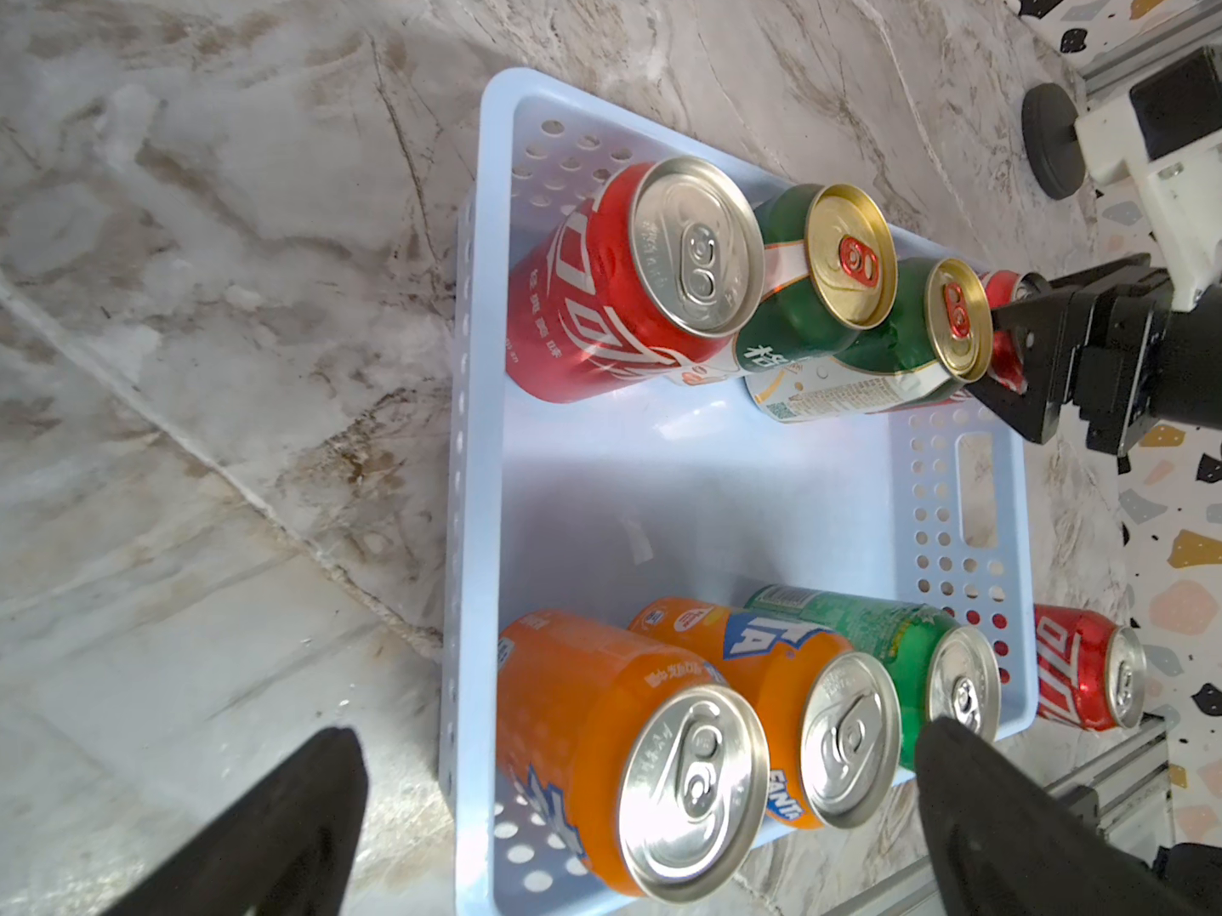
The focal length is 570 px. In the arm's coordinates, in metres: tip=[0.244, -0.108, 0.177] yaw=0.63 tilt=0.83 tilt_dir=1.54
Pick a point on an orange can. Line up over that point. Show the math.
Orange can: pixel (821, 691)
Spot straight below the gripper: (475, 656)
Offset right in the image ≈ 0.106 m
Offset up in the image ≈ -0.017 m
Image right, in the arm's axes = (cos(yaw), sin(yaw)) = (cos(0.63), sin(0.63)) = (0.808, 0.589)
Image up, in the arm's axes = (-sin(yaw), cos(yaw)) = (-0.589, 0.808)
Move = offset right × image right + offset up × image up = 0.106 × (0.808, 0.589) + (-0.017) × (-0.589, 0.808) = (0.096, 0.049) m
New position = tip + move = (0.244, -0.108) + (0.096, 0.049) = (0.340, -0.059) m
Distance to move = √(0.096² + 0.049²) = 0.108 m
Lined up before moving (within 0.02 m)? 0.108 ≥ 0.02, so no
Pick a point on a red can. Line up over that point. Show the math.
Red can: pixel (633, 293)
Spot straight below the gripper: (475, 656)
Offset right in the image ≈ 0.033 m
Offset up in the image ≈ 0.097 m
Image right, in the arm's axes = (cos(yaw), sin(yaw)) = (cos(0.63), sin(0.63)) = (0.808, 0.589)
Image up, in the arm's axes = (-sin(yaw), cos(yaw)) = (-0.589, 0.808)
Move = offset right × image right + offset up × image up = 0.033 × (0.808, 0.589) + 0.097 × (-0.589, 0.808) = (-0.030, 0.098) m
New position = tip + move = (0.244, -0.108) + (-0.030, 0.098) = (0.214, -0.010) m
Distance to move = √((-0.030)² + 0.098²) = 0.102 m
Lined up before moving (within 0.02 m)? 0.102 ≥ 0.02, so no
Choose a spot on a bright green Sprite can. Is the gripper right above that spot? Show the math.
Bright green Sprite can: pixel (934, 655)
Spot straight below the gripper: (475, 656)
Offset right in the image ≈ 0.174 m
Offset up in the image ≈ -0.014 m
Image right, in the arm's axes = (cos(yaw), sin(yaw)) = (cos(0.63), sin(0.63)) = (0.808, 0.589)
Image up, in the arm's axes = (-sin(yaw), cos(yaw)) = (-0.589, 0.808)
Move = offset right × image right + offset up × image up = 0.174 × (0.808, 0.589) + (-0.014) × (-0.589, 0.808) = (0.149, 0.091) m
New position = tip + move = (0.244, -0.108) + (0.149, 0.091) = (0.393, -0.017) m
Distance to move = √(0.149² + 0.091²) = 0.175 m
Lined up (within 0.02 m)? 0.175 ≥ 0.02, so no
